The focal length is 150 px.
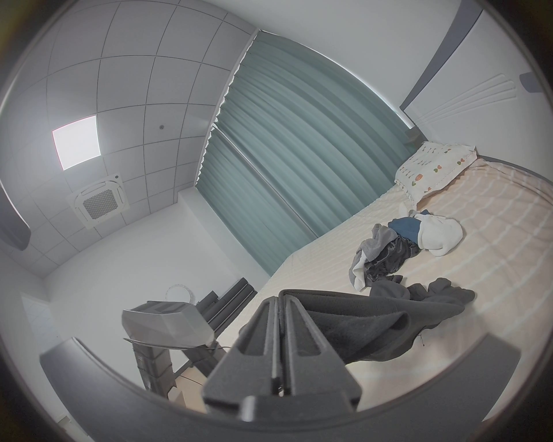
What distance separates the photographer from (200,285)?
2688mm

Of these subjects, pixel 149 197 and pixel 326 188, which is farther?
pixel 149 197

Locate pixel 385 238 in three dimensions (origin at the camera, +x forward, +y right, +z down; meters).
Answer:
(0.460, 0.394, 0.061)

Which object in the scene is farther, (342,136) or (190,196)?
(190,196)

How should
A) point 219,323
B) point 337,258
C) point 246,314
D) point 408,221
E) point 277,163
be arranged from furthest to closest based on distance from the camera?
point 219,323 → point 277,163 → point 246,314 → point 337,258 → point 408,221

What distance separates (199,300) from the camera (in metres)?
2.519

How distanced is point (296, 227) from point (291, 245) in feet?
1.283

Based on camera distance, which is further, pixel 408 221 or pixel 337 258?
pixel 337 258

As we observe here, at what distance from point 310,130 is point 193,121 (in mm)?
1825

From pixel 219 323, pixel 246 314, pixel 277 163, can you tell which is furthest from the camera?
pixel 219 323

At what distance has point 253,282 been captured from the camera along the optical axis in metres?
2.978

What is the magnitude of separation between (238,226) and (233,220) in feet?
0.557

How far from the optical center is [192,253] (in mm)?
2921

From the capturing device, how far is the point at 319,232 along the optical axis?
6.881 feet

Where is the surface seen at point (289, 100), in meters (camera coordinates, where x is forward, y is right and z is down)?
(1.484, 0.157, -1.454)

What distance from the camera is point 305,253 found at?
157.1 centimetres

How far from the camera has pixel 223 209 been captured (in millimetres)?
3124

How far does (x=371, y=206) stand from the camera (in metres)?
1.164

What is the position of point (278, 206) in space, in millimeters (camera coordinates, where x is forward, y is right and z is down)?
(2281, 43, -226)

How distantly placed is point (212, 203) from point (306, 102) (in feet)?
8.955

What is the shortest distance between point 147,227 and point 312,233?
11.120 feet

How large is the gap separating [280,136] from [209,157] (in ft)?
5.428

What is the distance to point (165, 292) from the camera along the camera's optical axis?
7.476 feet
